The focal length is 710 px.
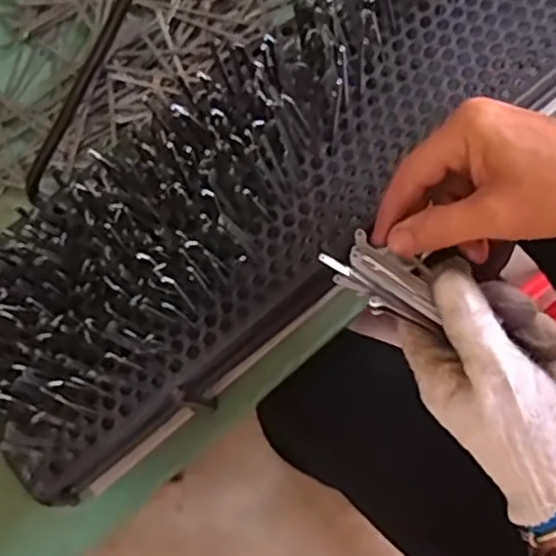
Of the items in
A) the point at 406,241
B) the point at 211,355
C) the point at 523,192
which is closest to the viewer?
the point at 523,192

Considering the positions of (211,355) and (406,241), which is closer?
(406,241)

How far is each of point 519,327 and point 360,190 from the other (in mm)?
120

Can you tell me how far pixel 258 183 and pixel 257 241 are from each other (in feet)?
0.12

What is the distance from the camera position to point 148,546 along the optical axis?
1.05 meters

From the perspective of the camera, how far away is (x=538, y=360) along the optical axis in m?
0.35

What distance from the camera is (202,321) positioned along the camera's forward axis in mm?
408

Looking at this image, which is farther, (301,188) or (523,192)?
(301,188)

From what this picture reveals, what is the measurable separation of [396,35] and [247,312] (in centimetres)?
19.7

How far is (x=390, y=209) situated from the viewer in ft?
1.18

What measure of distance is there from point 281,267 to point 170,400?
0.10m

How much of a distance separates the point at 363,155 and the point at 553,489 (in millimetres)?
208

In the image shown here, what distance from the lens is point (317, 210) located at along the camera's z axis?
0.41 meters

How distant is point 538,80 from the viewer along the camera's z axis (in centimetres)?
41.1

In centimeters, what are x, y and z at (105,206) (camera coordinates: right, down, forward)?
(-9.0, -3.9, 38.6)

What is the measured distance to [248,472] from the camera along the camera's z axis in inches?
41.96

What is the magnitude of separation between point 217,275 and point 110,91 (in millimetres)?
213

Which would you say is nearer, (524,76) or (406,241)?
(406,241)

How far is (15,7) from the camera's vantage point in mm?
583

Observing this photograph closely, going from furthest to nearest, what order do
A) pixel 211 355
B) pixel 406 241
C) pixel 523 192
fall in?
pixel 211 355 → pixel 406 241 → pixel 523 192

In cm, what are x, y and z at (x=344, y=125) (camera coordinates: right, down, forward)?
(4.1, -9.4, 42.6)

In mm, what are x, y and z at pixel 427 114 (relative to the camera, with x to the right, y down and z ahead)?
(90, -98, 412)

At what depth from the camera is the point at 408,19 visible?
43.6 cm
